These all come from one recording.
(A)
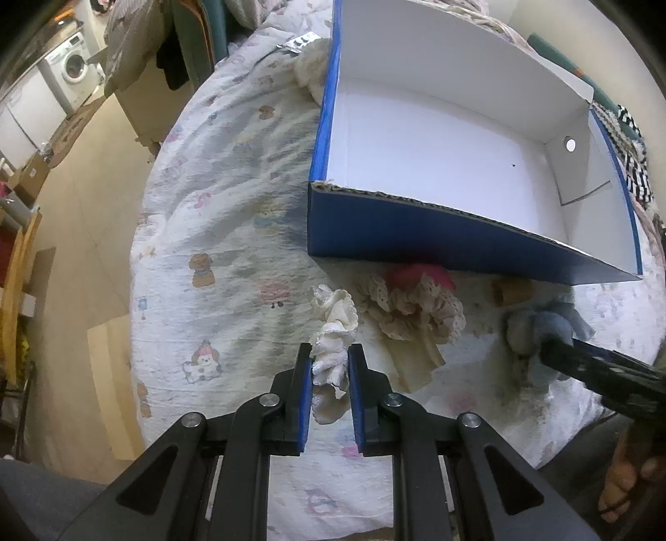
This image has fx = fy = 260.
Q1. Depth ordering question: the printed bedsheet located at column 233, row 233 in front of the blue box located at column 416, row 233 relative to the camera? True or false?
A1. false

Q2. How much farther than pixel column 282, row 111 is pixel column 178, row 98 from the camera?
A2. 27.5cm

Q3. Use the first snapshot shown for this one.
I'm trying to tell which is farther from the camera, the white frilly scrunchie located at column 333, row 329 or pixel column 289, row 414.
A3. the white frilly scrunchie located at column 333, row 329

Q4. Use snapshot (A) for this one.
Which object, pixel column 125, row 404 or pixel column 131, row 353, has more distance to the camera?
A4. pixel column 125, row 404

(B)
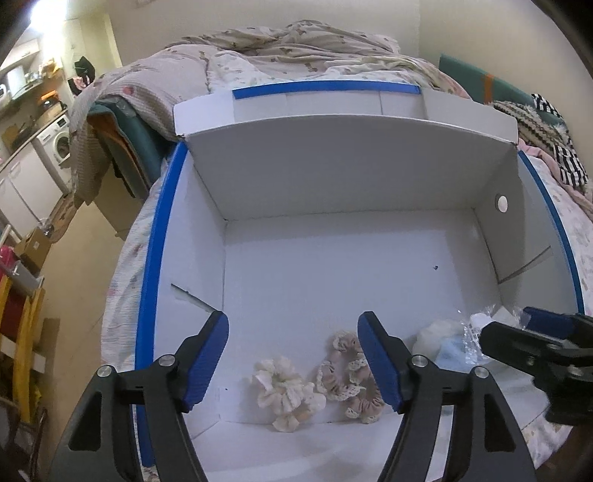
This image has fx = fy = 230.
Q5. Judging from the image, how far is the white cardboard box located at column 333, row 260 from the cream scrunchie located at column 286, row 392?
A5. 13.2cm

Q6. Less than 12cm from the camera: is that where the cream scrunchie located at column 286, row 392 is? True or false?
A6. false

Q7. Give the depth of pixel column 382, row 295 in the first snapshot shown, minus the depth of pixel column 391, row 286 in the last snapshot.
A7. -4.7cm

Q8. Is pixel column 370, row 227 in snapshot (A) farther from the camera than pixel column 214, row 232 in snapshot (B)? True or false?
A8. false

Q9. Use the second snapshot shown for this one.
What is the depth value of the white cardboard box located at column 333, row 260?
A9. 23.0cm

